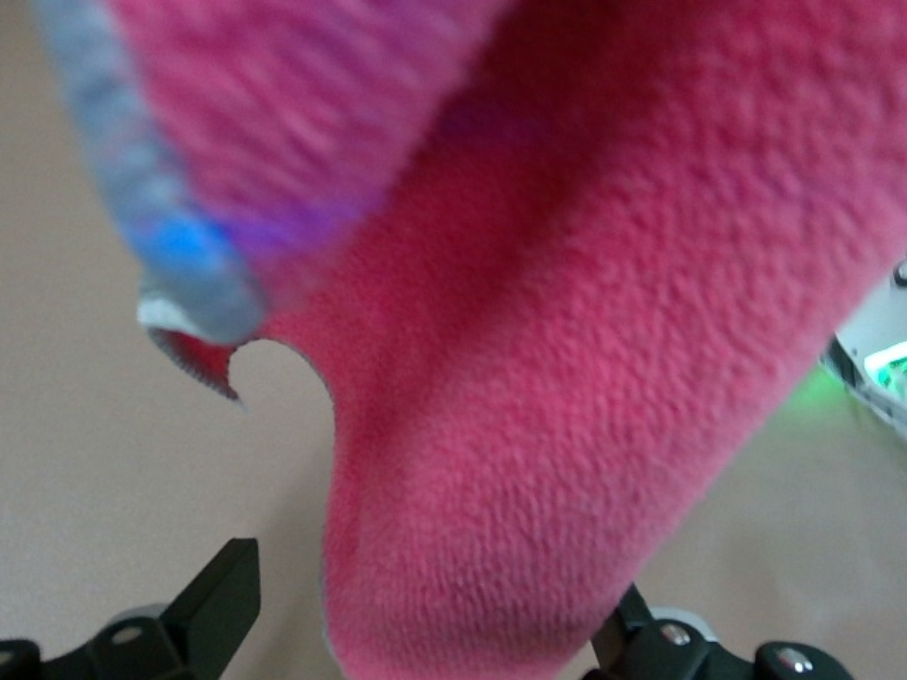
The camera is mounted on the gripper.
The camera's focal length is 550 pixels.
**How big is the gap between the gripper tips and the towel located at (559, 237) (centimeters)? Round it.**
About 11 cm from the towel located at (559, 237).

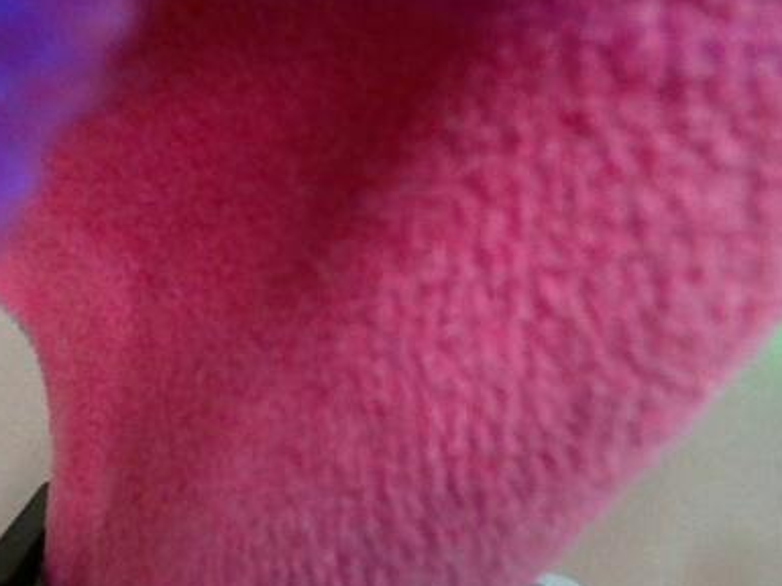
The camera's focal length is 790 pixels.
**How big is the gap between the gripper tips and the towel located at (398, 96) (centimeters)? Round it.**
About 11 cm from the towel located at (398, 96).

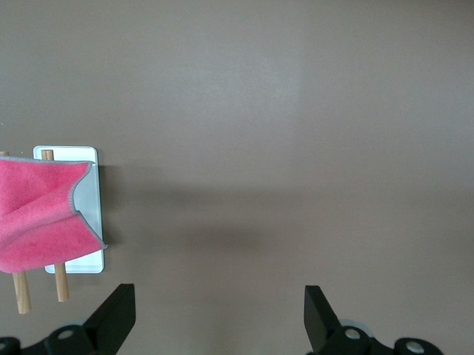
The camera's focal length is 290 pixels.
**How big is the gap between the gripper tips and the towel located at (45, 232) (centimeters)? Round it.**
About 37 cm from the towel located at (45, 232).

